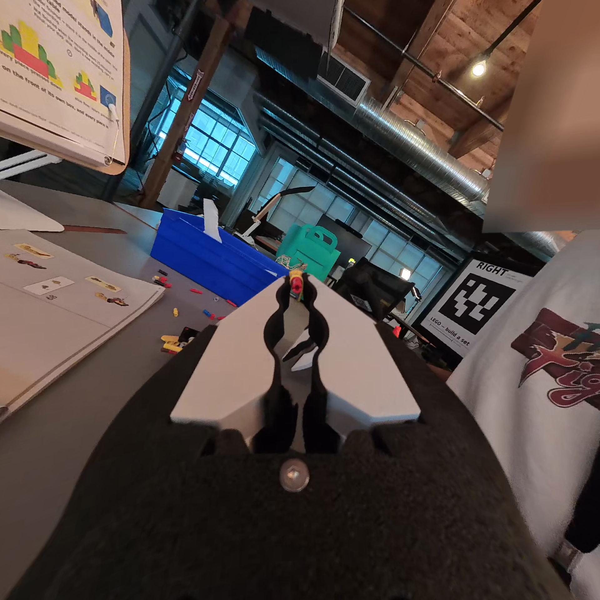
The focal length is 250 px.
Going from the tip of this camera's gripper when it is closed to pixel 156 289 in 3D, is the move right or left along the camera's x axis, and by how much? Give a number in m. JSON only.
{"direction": "left", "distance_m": 0.219}

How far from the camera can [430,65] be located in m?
2.992

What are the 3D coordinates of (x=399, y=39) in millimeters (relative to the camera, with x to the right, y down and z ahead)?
(1166, -3037, 2939)

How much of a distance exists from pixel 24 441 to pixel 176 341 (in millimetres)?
161

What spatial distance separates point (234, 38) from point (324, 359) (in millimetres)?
6103

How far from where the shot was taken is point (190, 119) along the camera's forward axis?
12.865 ft

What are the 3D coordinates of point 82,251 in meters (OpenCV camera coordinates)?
(-0.335, -0.074, 0.388)

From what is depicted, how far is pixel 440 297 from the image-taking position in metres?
0.839

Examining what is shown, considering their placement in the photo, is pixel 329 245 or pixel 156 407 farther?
pixel 329 245

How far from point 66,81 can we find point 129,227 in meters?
0.322

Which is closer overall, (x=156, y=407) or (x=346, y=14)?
(x=156, y=407)

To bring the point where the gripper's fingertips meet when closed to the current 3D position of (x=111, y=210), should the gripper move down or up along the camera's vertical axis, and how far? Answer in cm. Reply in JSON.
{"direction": "up", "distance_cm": 21.3}

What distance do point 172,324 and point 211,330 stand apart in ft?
0.976

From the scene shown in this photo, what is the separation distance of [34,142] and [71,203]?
29.0 cm

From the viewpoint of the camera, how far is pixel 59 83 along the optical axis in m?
0.311

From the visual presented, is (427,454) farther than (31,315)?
No

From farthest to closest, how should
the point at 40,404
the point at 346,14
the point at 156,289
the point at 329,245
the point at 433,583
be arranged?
the point at 346,14 → the point at 329,245 → the point at 156,289 → the point at 40,404 → the point at 433,583

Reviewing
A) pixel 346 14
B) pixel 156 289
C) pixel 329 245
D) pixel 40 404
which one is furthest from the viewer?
pixel 346 14

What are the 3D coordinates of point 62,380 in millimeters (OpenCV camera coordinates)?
(-188, 63, 199)

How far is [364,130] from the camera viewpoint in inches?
135.61

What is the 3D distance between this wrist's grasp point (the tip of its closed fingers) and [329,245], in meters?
1.354

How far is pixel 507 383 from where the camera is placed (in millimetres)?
247

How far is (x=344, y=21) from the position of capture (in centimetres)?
313.9

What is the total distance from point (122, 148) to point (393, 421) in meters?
0.558

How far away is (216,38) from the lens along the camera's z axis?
354.1 cm

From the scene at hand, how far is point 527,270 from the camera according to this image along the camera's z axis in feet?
2.128

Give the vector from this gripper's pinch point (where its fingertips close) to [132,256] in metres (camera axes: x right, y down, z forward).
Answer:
(-0.314, -0.068, 0.320)
